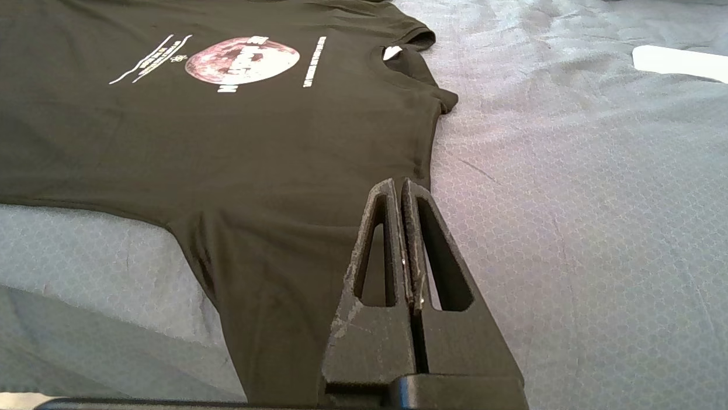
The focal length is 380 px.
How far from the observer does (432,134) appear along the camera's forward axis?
33.1 cm

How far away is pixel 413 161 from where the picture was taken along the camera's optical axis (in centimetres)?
30.9

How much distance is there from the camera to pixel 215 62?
437 mm

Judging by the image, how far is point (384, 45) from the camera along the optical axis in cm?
47.9

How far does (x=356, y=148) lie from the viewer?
32.1 cm

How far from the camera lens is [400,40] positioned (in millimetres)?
487

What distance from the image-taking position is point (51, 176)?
0.304 m

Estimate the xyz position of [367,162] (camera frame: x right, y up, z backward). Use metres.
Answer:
(0.002, 0.035, -0.308)

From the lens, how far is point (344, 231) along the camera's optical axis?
0.865 ft

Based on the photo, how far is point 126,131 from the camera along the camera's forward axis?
13.35 inches
